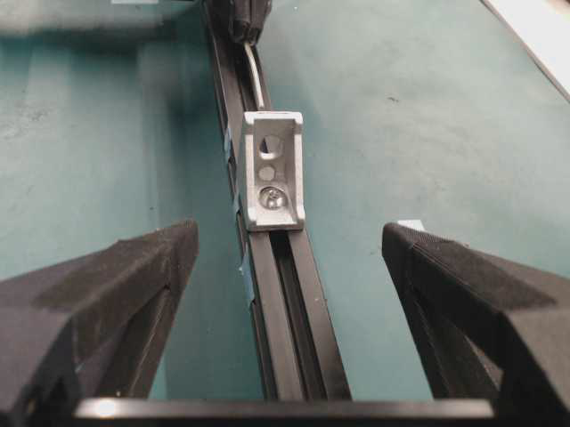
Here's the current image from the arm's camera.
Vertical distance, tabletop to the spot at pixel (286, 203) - 3.9 centimetres
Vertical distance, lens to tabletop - 17.1 centimetres
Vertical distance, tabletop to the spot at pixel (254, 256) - 3.5 centimetres
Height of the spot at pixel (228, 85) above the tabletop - 3.5 centimetres
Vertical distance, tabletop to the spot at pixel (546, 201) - 0.0 centimetres
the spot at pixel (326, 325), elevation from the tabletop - 3.6 centimetres
